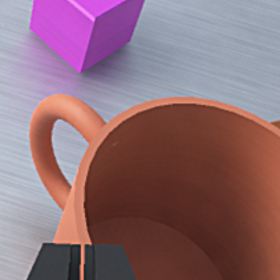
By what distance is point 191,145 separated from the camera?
0.744ft

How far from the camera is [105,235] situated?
0.27m

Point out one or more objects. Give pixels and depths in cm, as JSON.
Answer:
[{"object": "block", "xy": [86, 8], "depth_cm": 29.1}, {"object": "mug", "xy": [208, 235], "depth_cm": 26.8}]

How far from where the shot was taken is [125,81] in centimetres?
33.0

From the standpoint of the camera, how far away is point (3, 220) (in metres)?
0.26

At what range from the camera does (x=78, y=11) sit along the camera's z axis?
0.29 m

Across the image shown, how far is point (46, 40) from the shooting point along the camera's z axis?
32.6 centimetres
